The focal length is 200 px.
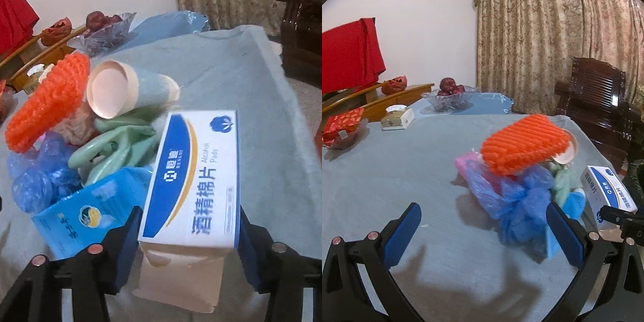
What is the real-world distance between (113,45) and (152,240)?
66.2 centimetres

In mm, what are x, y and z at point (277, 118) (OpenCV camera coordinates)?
(113, -42, 172)

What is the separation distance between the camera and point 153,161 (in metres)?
0.200

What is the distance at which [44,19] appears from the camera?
3.716 ft

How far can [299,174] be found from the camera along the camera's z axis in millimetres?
131

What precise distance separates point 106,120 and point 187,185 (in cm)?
10.2

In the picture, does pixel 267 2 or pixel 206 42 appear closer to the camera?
pixel 206 42

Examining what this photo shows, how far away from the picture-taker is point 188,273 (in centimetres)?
10.2

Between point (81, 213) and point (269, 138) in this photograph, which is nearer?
point (81, 213)

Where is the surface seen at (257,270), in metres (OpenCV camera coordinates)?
(0.036, 0.043, 0.064)

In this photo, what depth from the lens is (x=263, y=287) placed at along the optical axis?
0.059 m

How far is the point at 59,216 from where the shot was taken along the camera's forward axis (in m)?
0.142

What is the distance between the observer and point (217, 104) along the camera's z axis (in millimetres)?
234

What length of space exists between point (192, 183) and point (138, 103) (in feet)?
0.302

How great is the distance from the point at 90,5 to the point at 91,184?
1.945m

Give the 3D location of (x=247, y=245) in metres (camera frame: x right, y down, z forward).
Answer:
(0.038, 0.039, 0.080)

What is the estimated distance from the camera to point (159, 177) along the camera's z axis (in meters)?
0.121

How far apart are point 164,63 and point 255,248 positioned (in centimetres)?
35.6

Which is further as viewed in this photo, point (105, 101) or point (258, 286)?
point (105, 101)

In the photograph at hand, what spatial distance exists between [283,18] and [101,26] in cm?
101.3

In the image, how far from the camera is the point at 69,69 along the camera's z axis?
150 mm

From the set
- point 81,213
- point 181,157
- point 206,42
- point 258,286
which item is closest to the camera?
point 258,286

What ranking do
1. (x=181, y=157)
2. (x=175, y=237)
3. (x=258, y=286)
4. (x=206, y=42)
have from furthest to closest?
1. (x=206, y=42)
2. (x=181, y=157)
3. (x=175, y=237)
4. (x=258, y=286)
